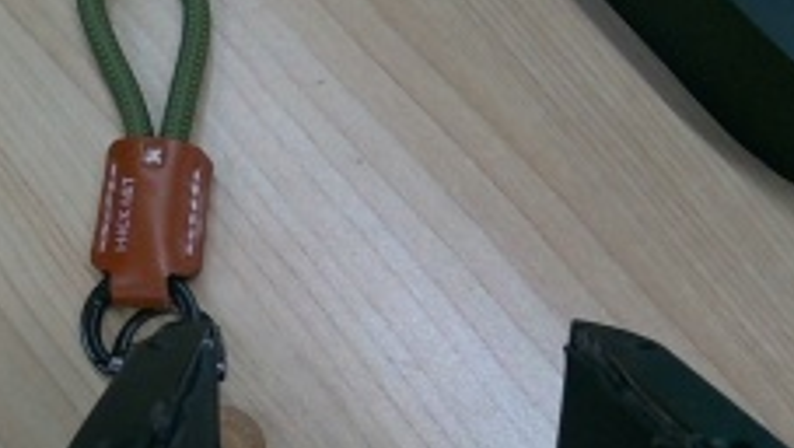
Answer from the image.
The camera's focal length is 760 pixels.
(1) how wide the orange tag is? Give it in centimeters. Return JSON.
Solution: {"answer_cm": 2.4}
